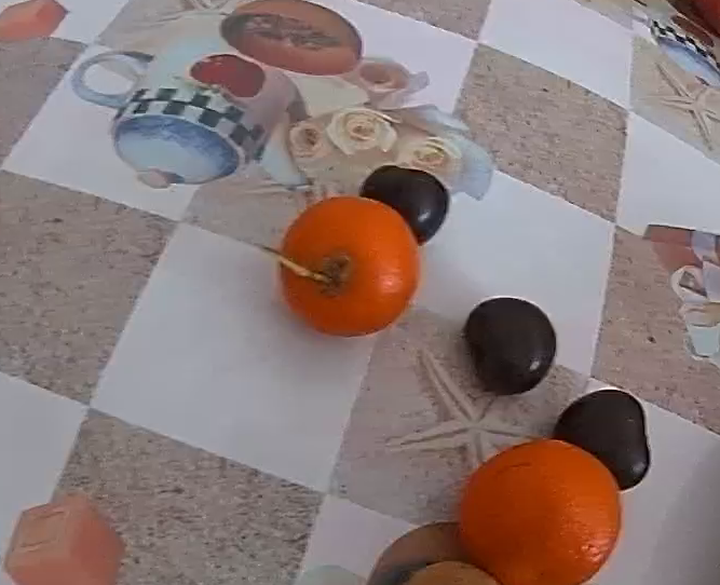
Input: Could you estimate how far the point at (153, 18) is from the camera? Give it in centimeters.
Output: 23.4 cm.
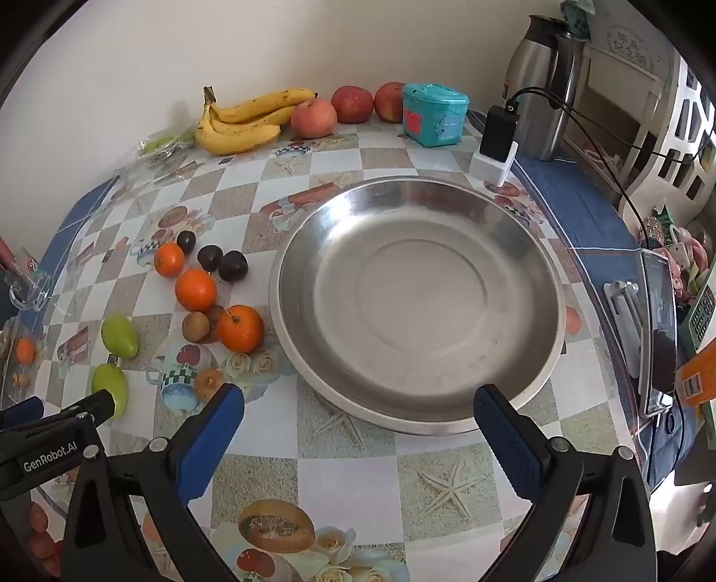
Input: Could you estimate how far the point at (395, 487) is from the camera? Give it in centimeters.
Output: 15.0 cm.
